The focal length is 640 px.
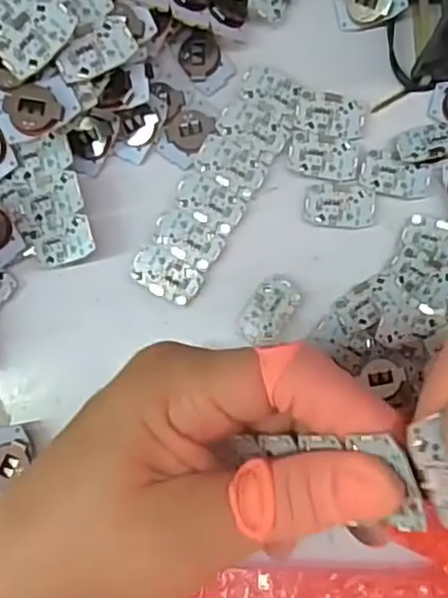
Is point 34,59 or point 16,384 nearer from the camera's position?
point 34,59

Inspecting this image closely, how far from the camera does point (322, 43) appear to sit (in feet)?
0.932

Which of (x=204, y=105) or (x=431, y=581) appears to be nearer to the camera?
(x=431, y=581)

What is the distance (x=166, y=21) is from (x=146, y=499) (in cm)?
19.0

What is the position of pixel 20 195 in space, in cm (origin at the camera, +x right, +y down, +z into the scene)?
(-8.5, -4.3, 27.9)

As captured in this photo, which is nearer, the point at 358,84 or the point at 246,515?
the point at 246,515

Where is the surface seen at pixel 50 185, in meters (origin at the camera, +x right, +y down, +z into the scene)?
(-0.071, -0.047, 0.273)

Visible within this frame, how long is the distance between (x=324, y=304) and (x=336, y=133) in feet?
0.241

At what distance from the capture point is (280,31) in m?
0.284

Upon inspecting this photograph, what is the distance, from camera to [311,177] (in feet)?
0.907

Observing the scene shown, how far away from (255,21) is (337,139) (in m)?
0.062

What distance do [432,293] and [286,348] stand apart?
0.119 meters

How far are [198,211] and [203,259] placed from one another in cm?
2.1

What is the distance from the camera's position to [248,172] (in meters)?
0.278

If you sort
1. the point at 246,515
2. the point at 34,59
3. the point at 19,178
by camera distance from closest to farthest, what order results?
1. the point at 246,515
2. the point at 34,59
3. the point at 19,178

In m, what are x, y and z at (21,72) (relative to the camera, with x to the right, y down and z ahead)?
(-0.072, -0.080, 0.239)

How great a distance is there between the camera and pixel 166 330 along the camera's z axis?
0.921 ft

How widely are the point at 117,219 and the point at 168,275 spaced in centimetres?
3.4

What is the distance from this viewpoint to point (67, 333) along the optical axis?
0.283m

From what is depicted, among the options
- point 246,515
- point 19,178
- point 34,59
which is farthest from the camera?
point 19,178

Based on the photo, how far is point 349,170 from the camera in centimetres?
27.5

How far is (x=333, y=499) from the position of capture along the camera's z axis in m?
0.163

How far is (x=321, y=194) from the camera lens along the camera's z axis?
275mm
